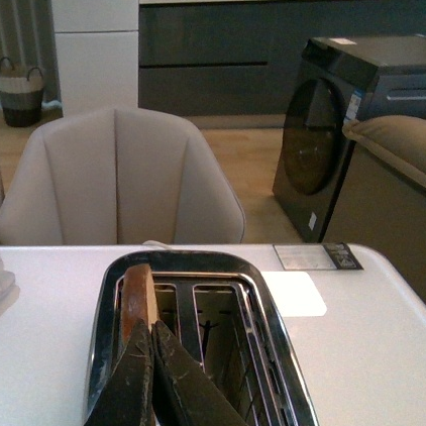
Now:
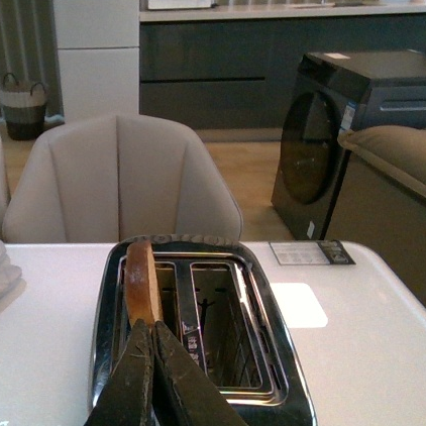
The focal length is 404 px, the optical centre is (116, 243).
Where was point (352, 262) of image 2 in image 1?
[360, 267]
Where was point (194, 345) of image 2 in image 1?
hidden
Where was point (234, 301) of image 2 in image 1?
[239, 327]
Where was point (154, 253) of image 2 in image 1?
[154, 274]
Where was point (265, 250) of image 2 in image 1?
[269, 253]
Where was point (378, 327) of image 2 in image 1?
[386, 338]
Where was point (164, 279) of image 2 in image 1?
[164, 301]
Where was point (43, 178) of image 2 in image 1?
[38, 175]
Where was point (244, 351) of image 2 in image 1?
[251, 387]
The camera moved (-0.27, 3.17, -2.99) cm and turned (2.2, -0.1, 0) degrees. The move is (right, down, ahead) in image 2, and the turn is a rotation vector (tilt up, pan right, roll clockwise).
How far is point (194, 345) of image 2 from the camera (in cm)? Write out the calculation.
Match in image 1: hidden, so can't triangulate
Depth by eye ≈ 29.9 cm
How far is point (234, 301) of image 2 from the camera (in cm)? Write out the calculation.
Match in image 1: (239, 327)
Lens distortion: small
Without the rotation = (239, 327) rotated by (-2.2, 0.1, 0) degrees = (241, 343)
Disparity in y = 343 - 301 = 42 px
Pixels from centre = 343 - 243 = 100 px
Depth = (focal length × move down - pixels from centre × move ahead) / disparity = (404 × 3.17 - 100 × (-2.99)) / 42 = (1280.68 - (-299)) / 42 = 1579.68 / 42 = 37.6 cm
